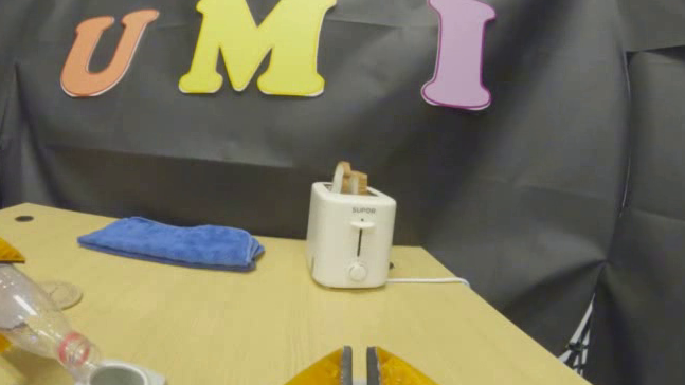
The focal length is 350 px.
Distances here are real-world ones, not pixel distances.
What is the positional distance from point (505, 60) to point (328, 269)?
65.6 centimetres

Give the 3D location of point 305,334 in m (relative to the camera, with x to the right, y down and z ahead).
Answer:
(-0.047, 0.200, 0.402)

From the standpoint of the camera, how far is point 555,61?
0.67 m

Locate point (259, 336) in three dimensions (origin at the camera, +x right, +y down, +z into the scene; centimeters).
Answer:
(-10.2, 19.6, 38.4)

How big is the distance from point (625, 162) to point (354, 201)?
645 millimetres

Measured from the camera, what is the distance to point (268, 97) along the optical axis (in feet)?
2.58

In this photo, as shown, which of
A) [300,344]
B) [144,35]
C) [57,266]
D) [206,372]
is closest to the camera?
[206,372]

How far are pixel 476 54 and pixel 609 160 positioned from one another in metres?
0.41

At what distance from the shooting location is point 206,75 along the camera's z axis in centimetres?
78.0

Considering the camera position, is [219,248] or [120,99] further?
[120,99]

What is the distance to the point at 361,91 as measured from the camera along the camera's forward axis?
0.77 meters

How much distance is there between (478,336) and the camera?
41.5 centimetres

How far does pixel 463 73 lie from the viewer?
0.72 meters

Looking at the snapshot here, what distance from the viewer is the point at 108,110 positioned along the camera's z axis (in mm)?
767

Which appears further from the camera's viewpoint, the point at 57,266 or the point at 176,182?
the point at 176,182

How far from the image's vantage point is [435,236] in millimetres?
822

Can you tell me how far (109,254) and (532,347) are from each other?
0.75m

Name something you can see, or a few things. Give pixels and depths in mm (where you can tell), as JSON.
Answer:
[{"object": "folded blue cloth", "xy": [173, 243], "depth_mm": 637}, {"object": "bottle", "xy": [21, 313]}, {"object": "small round coaster", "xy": [60, 295], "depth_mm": 347}]
